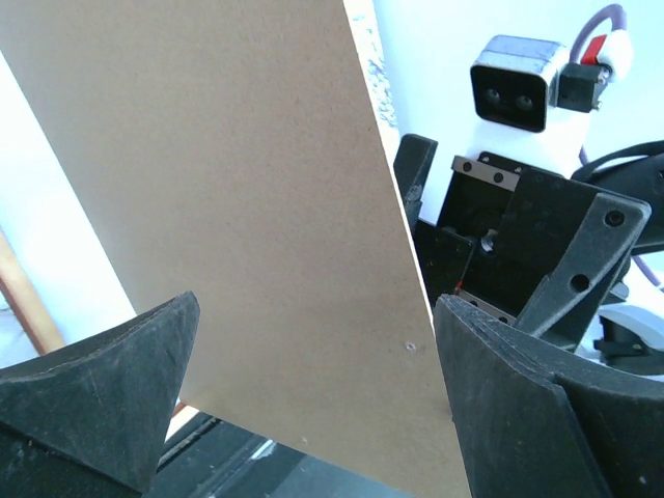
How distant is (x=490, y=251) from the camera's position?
244mm

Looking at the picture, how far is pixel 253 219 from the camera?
198 mm

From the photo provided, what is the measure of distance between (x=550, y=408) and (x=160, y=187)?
22.3 centimetres

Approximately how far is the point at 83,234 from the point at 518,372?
368 millimetres

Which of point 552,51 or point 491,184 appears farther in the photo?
point 491,184

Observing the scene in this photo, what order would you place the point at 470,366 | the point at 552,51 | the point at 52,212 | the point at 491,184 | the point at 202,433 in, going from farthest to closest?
the point at 202,433 > the point at 52,212 > the point at 491,184 > the point at 552,51 > the point at 470,366

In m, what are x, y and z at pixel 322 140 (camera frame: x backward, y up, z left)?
(-0.154, 0.043, 0.005)

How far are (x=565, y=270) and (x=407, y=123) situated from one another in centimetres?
73.8

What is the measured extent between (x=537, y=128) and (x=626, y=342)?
0.395 meters

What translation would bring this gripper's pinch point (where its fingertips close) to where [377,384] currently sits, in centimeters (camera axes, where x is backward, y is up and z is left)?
(-5.5, -4.7, -2.8)

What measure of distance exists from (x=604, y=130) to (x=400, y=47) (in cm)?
41.5

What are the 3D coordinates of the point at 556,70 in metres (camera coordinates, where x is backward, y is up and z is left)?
(-0.192, 0.088, -0.106)

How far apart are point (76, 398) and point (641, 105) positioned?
2.720 ft

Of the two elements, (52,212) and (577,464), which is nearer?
(577,464)

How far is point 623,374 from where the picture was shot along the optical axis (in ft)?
0.253

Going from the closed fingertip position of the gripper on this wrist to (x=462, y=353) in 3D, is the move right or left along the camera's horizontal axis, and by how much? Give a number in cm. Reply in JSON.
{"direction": "right", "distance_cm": 4.3}

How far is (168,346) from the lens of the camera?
122 mm

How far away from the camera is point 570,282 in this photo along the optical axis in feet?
0.618

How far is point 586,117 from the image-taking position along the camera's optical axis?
0.211 meters

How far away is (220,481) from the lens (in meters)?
0.437

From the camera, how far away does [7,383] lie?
0.064 m

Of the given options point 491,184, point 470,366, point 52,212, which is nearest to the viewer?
point 470,366

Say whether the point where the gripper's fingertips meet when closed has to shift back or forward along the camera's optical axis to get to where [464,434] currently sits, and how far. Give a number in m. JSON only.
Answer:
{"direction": "back", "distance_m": 0.032}

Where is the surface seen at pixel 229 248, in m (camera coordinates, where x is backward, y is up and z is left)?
(-0.220, 0.003, 0.057)

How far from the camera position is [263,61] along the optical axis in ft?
0.503

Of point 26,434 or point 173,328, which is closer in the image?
point 26,434

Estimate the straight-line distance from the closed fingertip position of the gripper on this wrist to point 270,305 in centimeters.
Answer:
8.0
